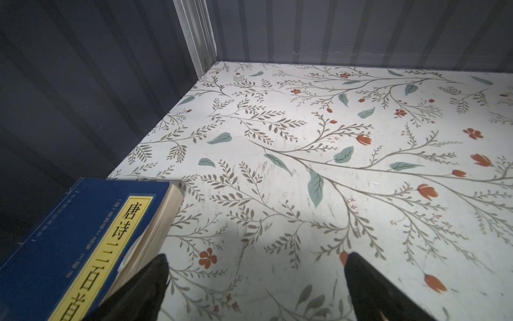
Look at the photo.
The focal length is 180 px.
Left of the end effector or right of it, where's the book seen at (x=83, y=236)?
From what I can see, left.
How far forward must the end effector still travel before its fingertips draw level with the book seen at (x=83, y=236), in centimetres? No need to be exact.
Estimated 5 cm.
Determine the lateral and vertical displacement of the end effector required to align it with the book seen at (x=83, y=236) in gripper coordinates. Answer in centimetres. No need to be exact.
The gripper should go 15 cm left and 4 cm down.
